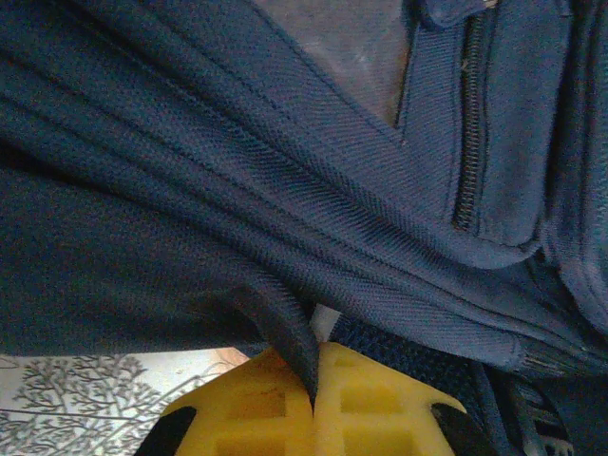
Given the point at (243, 389) and the point at (507, 160), return the one closer to the camera.
=> The point at (243, 389)
Depth-wise, which is further back, the point at (132, 399) or the point at (94, 114)?
=> The point at (132, 399)
How far back from the point at (209, 329) is the point at (527, 116) along the optical axis? (Unit: inches)
=> Roughly 1.5 inches
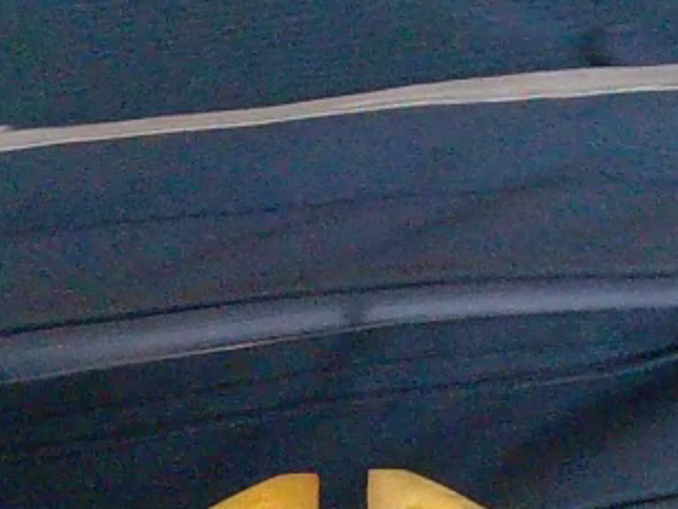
Depth-wise, which is further back, the point at (665, 324) or the point at (127, 80)?
=> The point at (127, 80)
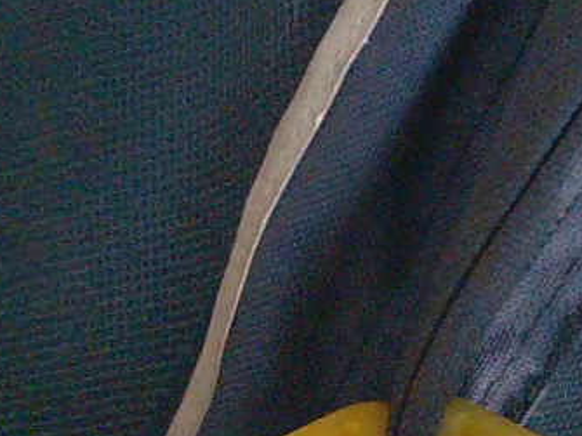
Depth-wise, which is further back, the point at (297, 256) or the point at (44, 4)?
=> The point at (44, 4)
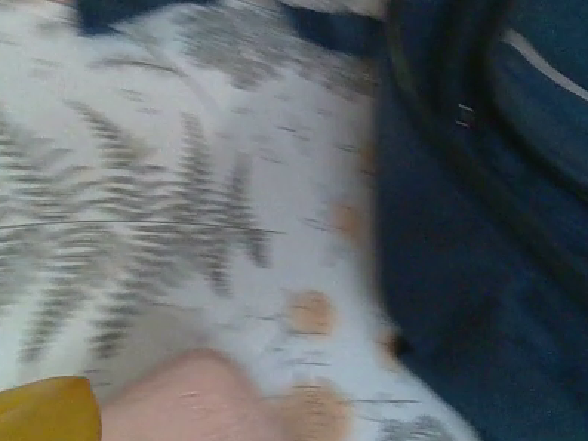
Depth-wise, which is further back, the point at (249, 426) or the point at (169, 299)?
=> The point at (169, 299)
